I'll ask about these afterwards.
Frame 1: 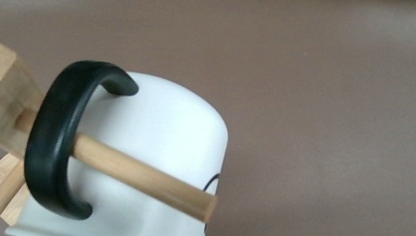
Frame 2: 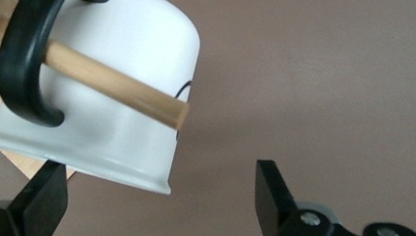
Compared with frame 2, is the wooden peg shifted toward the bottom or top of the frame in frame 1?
Bottom.
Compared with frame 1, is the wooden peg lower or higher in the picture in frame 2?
Higher.
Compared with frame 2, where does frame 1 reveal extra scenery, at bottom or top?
Top.
